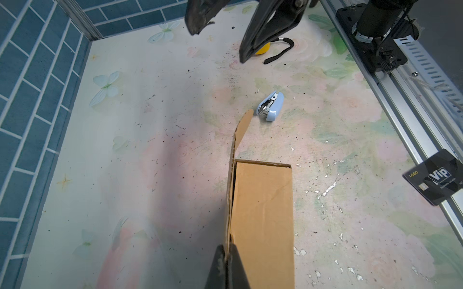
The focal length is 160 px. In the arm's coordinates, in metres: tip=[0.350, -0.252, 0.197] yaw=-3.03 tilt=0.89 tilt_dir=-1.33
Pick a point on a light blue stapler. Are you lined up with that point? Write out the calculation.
Light blue stapler: pixel (270, 106)
Spot straight below the gripper: (241, 240)
Offset right in the picture ≈ 0.070 m
Offset up in the picture ≈ 0.224 m
Picture right, in the arm's axes = (cos(yaw), sin(yaw)) = (cos(-3.03), sin(-3.03)) = (-0.994, -0.111)
Picture up, in the arm's axes = (-sin(yaw), cos(yaw)) = (0.111, -0.994)
Move = offset right * picture right + offset up * picture up = 0.070 * (-0.994, -0.111) + 0.224 * (0.111, -0.994) = (-0.045, -0.230) m
New position = tip + move = (0.350, -0.252) + (-0.045, -0.230) = (0.305, -0.482) m
Distance to move = sqrt((-0.045)^2 + (-0.230)^2) = 0.234 m
Lined up (within 0.02 m)? 0.234 >= 0.02, so no
